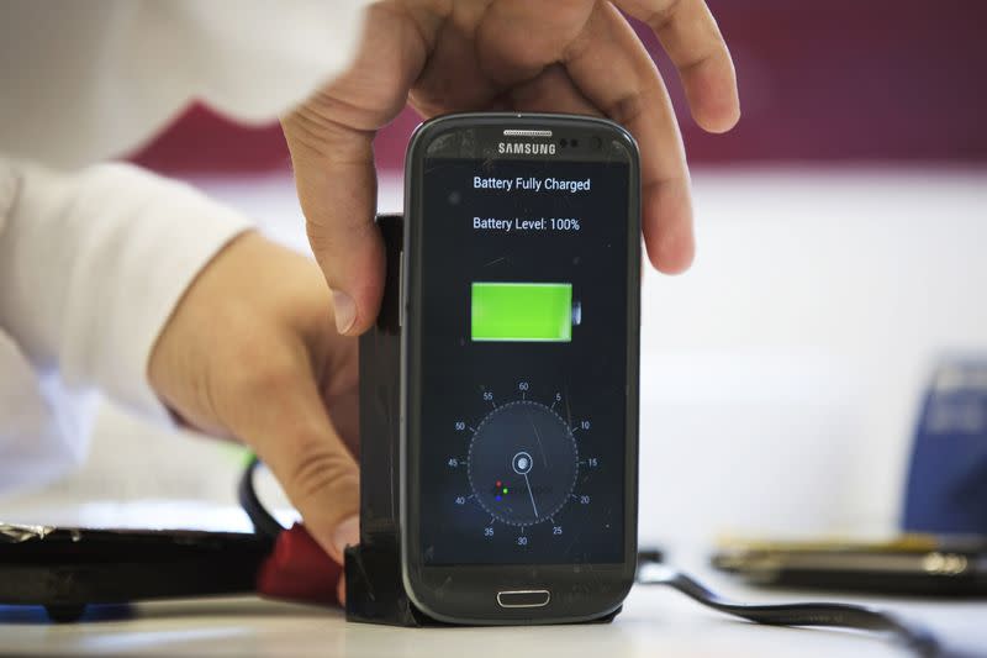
Question: Exceeds 20 centimetres in width: the charging cradle at [385, 459]?
Answer: no

Question: Exceeds 3.8 centimetres in width: the black phone at [520, 369]?
Answer: yes

Question: Exceeds 1 centimetre in width: the red object on table at [299, 570]?
Answer: yes

Question: The black phone at [520, 369] — how long is it? Measure in cm. Just the number.
Answer: 13.6

